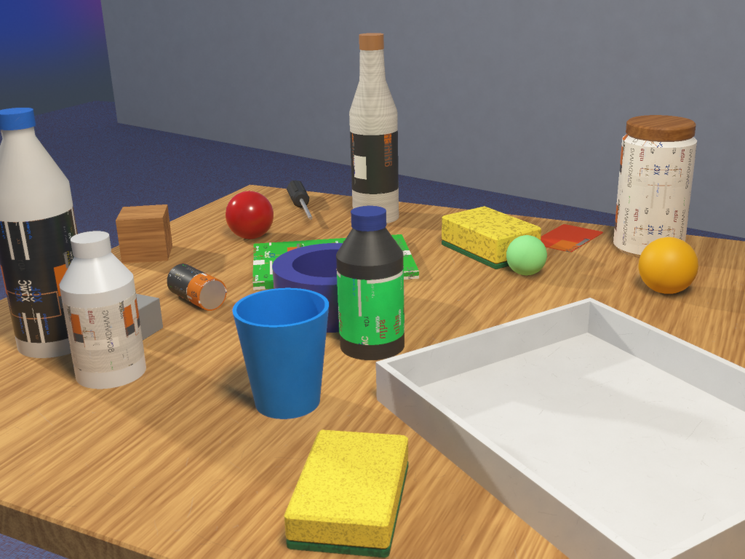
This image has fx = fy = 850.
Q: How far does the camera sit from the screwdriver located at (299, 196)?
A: The screwdriver located at (299, 196) sits about 115.1 cm away.
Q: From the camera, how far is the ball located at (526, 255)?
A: 89.0 cm from the camera.
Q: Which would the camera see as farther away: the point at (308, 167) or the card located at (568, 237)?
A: The point at (308, 167) is farther.
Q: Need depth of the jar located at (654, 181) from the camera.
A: That's 91.3 cm.
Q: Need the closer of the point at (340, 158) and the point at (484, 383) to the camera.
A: The point at (484, 383), by the look of it.
